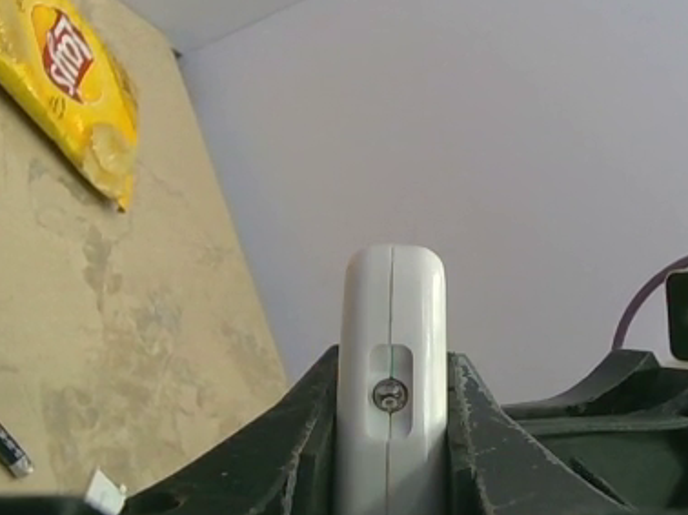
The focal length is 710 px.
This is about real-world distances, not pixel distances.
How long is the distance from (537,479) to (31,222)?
468mm

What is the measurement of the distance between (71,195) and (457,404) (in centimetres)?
49.0

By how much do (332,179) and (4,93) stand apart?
1.310ft

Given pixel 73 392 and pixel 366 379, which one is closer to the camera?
pixel 366 379

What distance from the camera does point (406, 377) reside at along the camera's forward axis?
0.107 m

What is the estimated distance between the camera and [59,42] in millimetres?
577

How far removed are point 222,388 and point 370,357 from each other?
55.5 centimetres

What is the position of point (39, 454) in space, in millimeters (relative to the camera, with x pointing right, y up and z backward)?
(-165, -108, -412)

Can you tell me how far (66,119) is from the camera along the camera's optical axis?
54.0 cm

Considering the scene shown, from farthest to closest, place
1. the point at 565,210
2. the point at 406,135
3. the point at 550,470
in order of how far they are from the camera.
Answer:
the point at 406,135
the point at 565,210
the point at 550,470

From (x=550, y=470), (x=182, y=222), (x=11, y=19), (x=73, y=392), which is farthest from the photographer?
(x=182, y=222)

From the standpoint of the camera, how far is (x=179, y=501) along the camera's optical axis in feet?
0.258

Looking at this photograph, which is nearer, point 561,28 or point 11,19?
point 11,19

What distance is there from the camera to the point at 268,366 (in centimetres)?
76.5

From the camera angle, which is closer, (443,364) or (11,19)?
(443,364)

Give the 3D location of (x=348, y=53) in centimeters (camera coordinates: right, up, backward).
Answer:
(0.7, 24.8, -86.8)

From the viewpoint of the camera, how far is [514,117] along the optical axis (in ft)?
2.629

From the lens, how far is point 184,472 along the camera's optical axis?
3.55 inches

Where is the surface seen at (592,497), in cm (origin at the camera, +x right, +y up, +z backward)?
(2.8, -2.7, -7.6)

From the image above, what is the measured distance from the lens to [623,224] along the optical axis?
753 millimetres

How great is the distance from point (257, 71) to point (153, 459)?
21.10 inches

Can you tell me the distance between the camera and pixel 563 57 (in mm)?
794

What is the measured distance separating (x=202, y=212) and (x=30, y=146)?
254 millimetres
